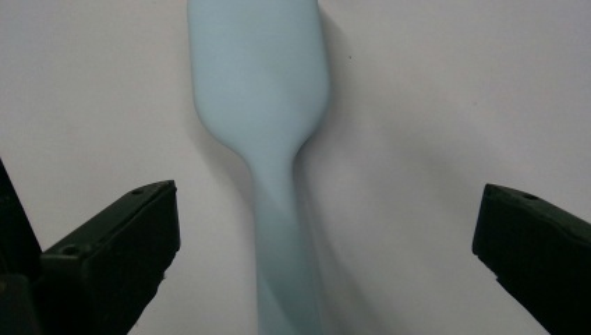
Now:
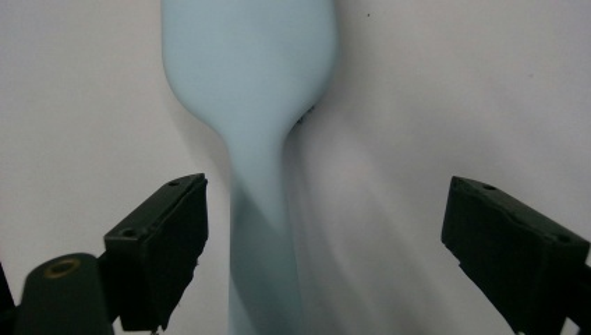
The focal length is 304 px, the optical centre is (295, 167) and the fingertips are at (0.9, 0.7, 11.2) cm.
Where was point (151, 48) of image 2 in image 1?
[172, 88]
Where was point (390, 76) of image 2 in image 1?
[371, 106]
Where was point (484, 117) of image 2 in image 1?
[444, 136]
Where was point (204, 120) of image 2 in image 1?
[230, 147]
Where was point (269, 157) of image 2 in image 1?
[283, 171]
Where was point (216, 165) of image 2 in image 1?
[234, 182]
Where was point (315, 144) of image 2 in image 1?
[313, 162]
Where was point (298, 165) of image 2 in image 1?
[302, 179]
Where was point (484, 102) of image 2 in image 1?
[443, 124]
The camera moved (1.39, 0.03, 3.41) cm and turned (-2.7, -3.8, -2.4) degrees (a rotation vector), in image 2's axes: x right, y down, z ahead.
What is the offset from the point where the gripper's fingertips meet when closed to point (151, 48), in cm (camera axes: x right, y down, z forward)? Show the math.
Match in image 1: (172, 88)
Lens distortion: small
With the camera's turn undone = (172, 88) rotated by (2.7, 3.8, 2.4) degrees = (197, 70)
Disparity in x = 197 - 151 = 46 px
Pixels from centre = 197 - 295 = -98 px
Depth = (focal length * move right - pixels from centre * move ahead) / disparity = (304 * 1.39 - (-98) * 3.41) / 46 = (422.56 - (-334.18)) / 46 = 756.74 / 46 = 16.5 cm
Right of the camera = (x - centre x) * depth / focal length = (151 - 295) * 16.5 / 304 = -7.8 cm
Down from the camera = (y - centre y) * depth / focal length = (48 - 167) * 16.5 / 304 = -6.5 cm
Offset = (right, down, depth) - fingertips = (-7.8, -6.5, 16.5) - (0.9, 0.7, 11.2) = (-8.7, -7.2, 5.3) cm
If I closed now, would that point be between the fingertips? no
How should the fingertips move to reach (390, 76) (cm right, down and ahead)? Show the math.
Match in image 1: (371, 106)
Lens distortion: small
With the camera's turn undone = (371, 106) rotated by (2.7, 3.8, 2.4) degrees = (397, 93)
Disparity in y = 93 - 76 = 17 px
Pixels from centre = 93 - 167 = -74 px
Depth = (focal length * move down - pixels from centre * move ahead) / disparity = (304 * 0.03 - (-74) * 3.41) / 17 = (9.12 - (-252.34)) / 17 = 261.46 / 17 = 15.4 cm
Right of the camera = (x - centre x) * depth / focal length = (390 - 295) * 15.4 / 304 = 4.8 cm
Down from the camera = (y - centre y) * depth / focal length = (76 - 167) * 15.4 / 304 = -4.6 cm
Offset = (right, down, depth) - fingertips = (4.8, -4.6, 15.4) - (0.9, 0.7, 11.2) = (3.9, -5.3, 4.2) cm
If I closed now, would that point be between the fingertips? no
